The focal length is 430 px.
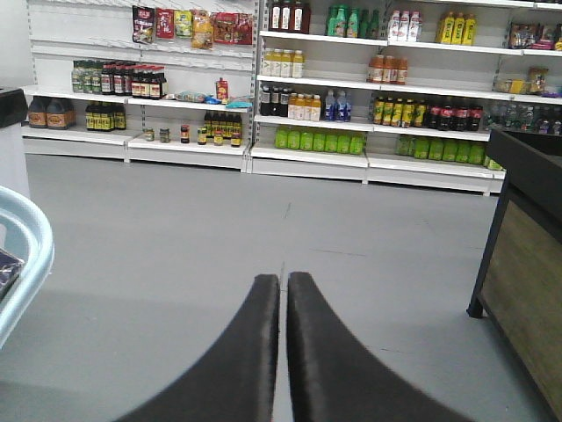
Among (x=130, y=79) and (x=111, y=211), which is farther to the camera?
(x=130, y=79)

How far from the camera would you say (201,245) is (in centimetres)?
218.6

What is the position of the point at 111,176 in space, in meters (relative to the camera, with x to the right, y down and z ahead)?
(-1.176, -0.145, 3.051)

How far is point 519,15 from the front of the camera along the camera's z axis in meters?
3.116

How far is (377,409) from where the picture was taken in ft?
0.199

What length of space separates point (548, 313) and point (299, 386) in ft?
4.653

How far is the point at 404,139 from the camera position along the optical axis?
3417 mm

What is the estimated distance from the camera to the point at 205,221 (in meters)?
2.444

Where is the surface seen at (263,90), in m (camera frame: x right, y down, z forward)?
(-0.122, -0.797, 3.278)

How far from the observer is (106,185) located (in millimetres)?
2881

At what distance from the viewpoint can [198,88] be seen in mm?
3511

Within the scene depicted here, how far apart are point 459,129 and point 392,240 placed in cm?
133.3

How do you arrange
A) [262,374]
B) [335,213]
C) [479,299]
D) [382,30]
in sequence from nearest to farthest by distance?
[262,374]
[479,299]
[335,213]
[382,30]

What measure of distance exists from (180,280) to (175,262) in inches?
6.32

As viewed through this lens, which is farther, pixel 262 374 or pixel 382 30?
pixel 382 30

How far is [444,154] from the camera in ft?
11.112

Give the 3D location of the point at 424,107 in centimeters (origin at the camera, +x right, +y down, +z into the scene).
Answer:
(107.5, -66.5, 325.9)

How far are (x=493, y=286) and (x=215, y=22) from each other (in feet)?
8.773

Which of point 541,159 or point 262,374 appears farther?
point 541,159

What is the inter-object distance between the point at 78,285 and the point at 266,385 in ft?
6.359

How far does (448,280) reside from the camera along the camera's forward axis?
2.047 metres

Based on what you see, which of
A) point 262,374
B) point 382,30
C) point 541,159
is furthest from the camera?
point 382,30

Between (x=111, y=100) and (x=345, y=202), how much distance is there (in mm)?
1883
